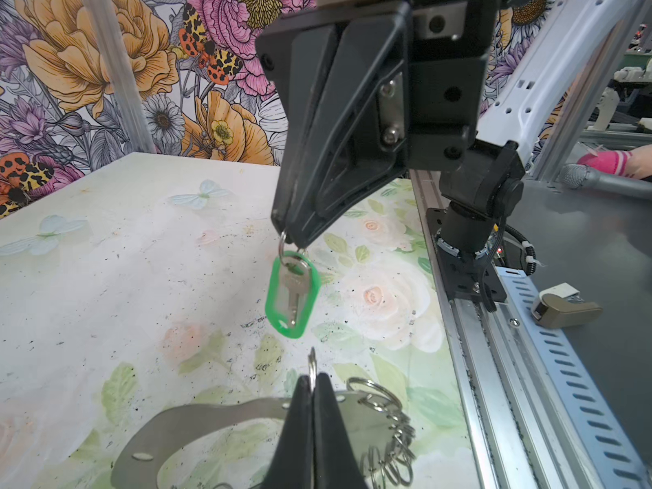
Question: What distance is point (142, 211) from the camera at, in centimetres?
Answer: 48.8 cm

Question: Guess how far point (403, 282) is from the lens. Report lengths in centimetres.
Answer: 37.6 cm

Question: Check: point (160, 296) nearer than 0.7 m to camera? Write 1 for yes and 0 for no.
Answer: 1

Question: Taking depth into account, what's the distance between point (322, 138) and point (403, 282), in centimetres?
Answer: 31.1 cm

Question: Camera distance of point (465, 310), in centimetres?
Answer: 34.6 cm

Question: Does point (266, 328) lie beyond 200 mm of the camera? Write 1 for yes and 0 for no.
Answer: 1

